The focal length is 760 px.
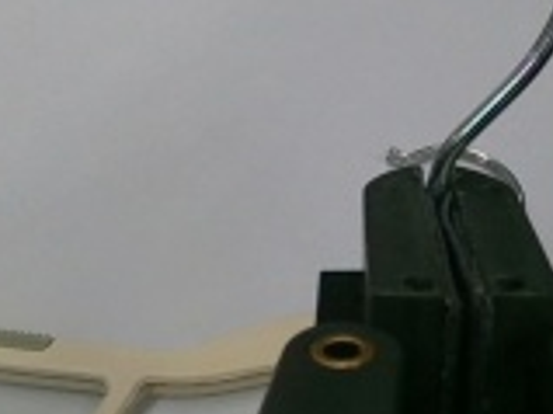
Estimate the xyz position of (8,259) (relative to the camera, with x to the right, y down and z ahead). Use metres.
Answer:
(-0.085, 0.017, 0.252)

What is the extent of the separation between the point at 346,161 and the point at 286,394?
0.699 feet

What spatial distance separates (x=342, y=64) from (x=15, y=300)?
0.15m

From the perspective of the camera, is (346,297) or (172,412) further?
(172,412)

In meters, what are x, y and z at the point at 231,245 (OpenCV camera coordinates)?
(-0.014, 0.013, 0.254)

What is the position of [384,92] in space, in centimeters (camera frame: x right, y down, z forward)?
(4.4, -4.6, 30.0)

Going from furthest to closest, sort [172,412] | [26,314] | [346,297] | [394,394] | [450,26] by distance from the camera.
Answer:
1. [450,26]
2. [26,314]
3. [172,412]
4. [346,297]
5. [394,394]

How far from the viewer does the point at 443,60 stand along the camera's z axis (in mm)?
312

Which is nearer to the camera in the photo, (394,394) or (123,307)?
(394,394)

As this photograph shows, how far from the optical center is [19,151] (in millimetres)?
283

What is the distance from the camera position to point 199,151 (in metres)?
0.28

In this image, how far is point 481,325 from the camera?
0.08 m

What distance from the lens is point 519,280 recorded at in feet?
0.27

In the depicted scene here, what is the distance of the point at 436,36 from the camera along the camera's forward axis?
1.057ft

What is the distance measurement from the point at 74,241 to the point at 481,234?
0.19 meters

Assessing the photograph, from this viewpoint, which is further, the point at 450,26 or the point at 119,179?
the point at 450,26

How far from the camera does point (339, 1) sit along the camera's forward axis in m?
0.34

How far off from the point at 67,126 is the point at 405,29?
14.6 centimetres

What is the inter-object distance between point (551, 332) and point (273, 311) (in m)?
0.16

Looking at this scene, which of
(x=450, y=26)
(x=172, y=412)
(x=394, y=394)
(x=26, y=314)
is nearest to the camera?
(x=394, y=394)

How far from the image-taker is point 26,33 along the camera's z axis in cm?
32.6

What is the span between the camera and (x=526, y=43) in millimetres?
318

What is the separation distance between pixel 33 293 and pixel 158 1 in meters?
0.15
